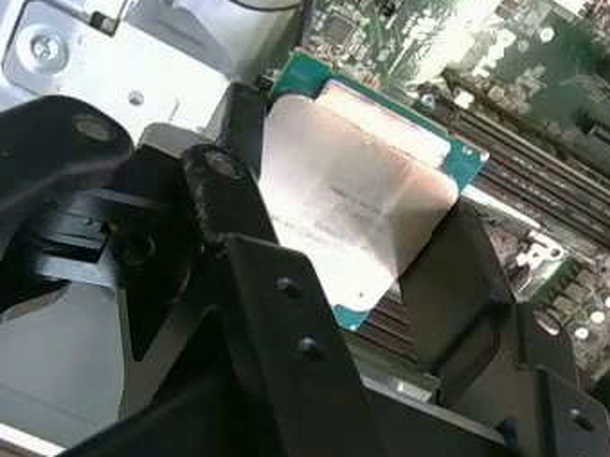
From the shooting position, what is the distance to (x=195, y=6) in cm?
34.4

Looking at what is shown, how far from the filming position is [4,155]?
89 mm

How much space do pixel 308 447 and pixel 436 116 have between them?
29.2 centimetres

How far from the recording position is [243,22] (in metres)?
0.35

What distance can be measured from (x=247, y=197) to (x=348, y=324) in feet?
0.21

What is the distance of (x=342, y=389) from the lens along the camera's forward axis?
0.08 metres

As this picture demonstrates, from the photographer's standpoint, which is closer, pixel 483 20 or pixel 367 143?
pixel 367 143

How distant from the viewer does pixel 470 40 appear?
1.117 ft

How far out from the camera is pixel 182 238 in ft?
0.35

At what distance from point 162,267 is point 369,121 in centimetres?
5.2

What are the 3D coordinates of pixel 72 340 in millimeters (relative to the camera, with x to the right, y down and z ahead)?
(-106, 51, 325)

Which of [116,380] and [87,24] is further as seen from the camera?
[116,380]

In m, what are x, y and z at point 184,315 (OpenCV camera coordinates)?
(-0.016, 0.011, 0.094)

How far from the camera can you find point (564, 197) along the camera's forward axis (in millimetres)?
381

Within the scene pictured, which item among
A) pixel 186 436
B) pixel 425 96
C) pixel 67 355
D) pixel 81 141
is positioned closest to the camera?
pixel 186 436

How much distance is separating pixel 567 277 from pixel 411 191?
0.969ft

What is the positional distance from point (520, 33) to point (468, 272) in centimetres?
23.9

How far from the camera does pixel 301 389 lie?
2.86 inches

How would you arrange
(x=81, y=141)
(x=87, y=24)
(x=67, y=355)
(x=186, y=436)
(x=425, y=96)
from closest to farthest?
(x=186, y=436) → (x=81, y=141) → (x=87, y=24) → (x=67, y=355) → (x=425, y=96)

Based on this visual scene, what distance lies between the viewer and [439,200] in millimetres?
145

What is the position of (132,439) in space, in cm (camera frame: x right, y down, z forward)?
(-1.6, 2.0, 6.8)

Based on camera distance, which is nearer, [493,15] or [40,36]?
[40,36]

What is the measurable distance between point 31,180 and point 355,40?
27.3 cm
